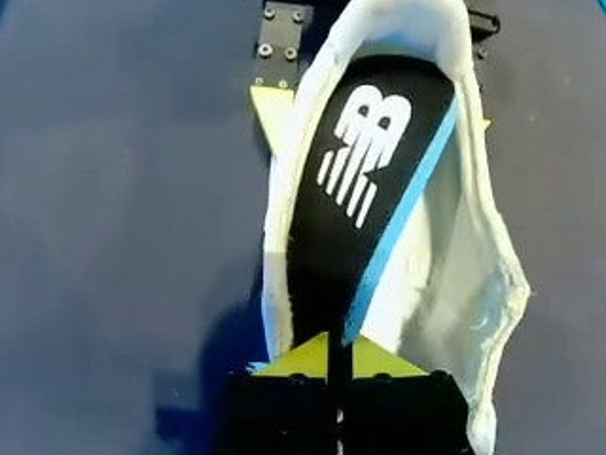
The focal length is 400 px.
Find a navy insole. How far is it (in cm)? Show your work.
Pixel: (385, 127)
Edges: (293, 319), (416, 61)
Span in pixels = sqrt((416 - 293)^2 + (319 - 61)^2) = 286 px
Physical span: about 9.8 cm
Depth = focal length * physical span / span in pixels = 400 * 9.8 / 286 = 13.7 cm
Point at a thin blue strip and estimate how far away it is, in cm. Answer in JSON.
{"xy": [449, 127], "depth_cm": 12.9}
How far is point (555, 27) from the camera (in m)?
0.292
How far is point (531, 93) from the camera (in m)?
0.263
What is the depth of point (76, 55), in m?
0.221
